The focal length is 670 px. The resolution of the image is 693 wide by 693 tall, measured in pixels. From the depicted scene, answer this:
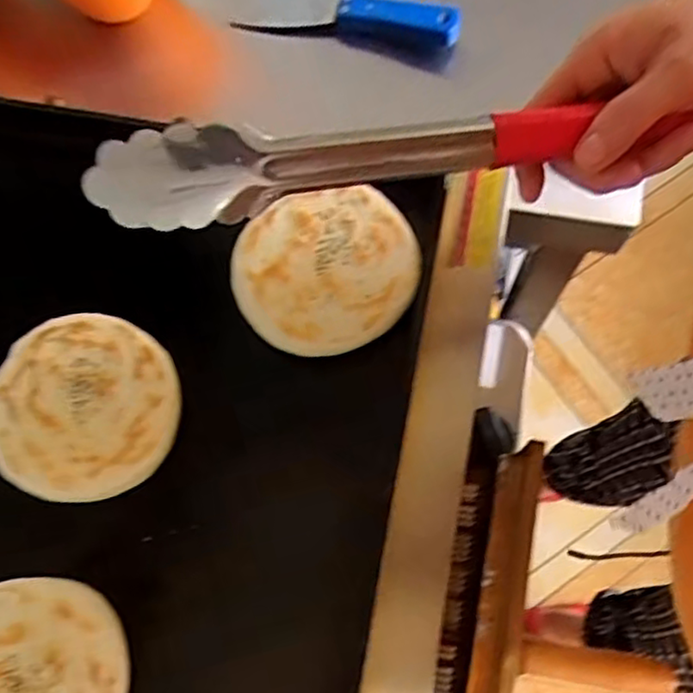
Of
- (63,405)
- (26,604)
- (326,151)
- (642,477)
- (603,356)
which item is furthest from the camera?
(603,356)

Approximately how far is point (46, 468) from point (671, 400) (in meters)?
0.373

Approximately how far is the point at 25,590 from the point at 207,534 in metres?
0.118

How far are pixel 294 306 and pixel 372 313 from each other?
0.175ft

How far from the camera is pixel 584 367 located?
4.438ft

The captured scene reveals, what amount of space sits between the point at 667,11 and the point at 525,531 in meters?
0.307

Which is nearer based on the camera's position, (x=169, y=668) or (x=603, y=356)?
(x=169, y=668)

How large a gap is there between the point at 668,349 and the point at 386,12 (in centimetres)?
96.5

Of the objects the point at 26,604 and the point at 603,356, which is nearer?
the point at 26,604

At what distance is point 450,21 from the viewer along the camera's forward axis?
695mm

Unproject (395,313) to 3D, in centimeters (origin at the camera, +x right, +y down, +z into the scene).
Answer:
(3.5, -1.7, 47.2)

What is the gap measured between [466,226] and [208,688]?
359 millimetres

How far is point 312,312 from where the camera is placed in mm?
468

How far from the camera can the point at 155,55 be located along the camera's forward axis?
29.32 inches

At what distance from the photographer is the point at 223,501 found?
1.430 ft

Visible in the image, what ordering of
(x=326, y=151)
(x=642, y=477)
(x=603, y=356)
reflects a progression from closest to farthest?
(x=326, y=151)
(x=642, y=477)
(x=603, y=356)

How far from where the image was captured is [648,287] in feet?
4.512

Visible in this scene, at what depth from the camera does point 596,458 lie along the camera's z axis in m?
0.887

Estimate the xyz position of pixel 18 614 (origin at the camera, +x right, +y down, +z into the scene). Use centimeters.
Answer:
(-20.6, 17.2, 40.2)

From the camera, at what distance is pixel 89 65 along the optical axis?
754mm

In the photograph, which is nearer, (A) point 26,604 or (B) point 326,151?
(B) point 326,151

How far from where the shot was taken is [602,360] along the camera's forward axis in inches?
53.53

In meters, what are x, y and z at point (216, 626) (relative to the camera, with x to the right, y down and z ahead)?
(-0.087, 0.191, 0.424)
